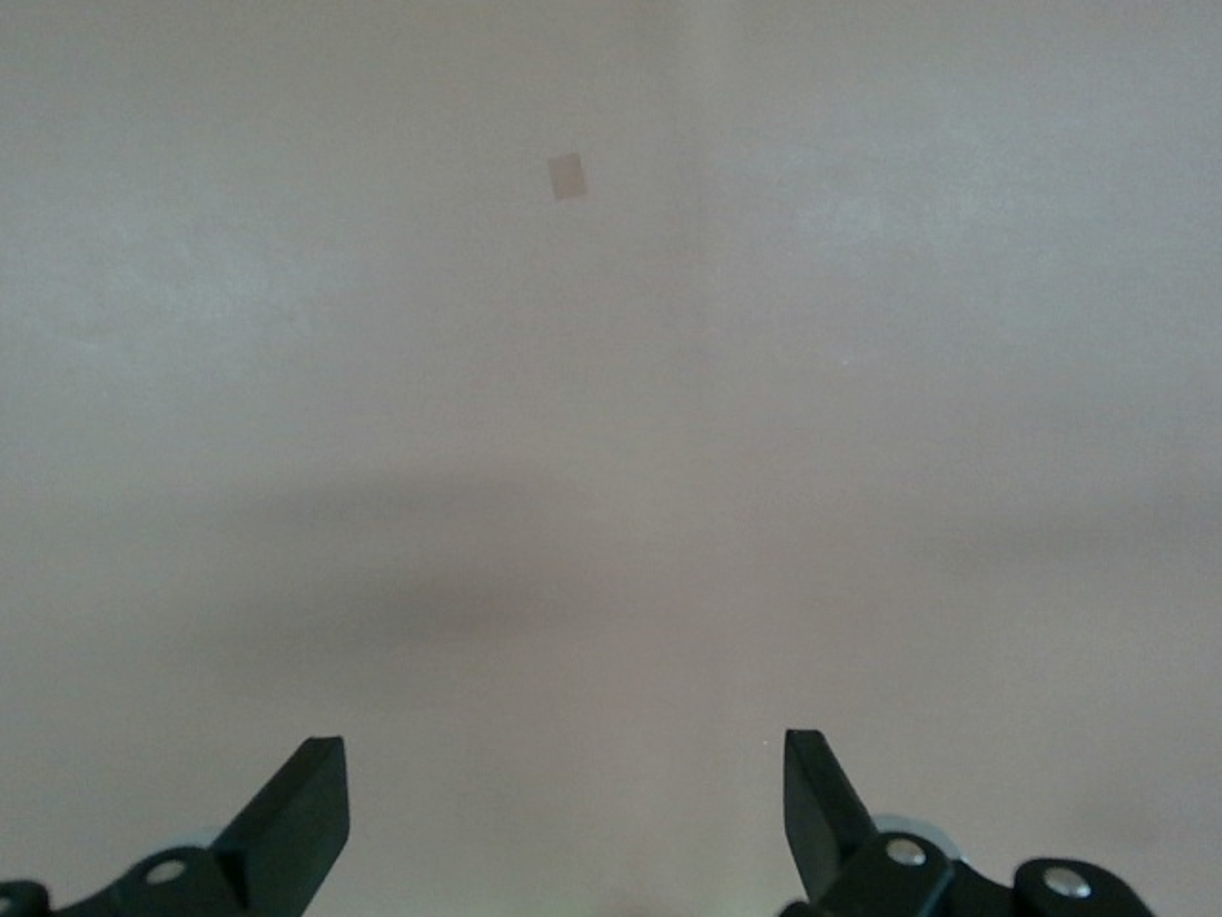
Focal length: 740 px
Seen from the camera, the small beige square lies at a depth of 21 inches.
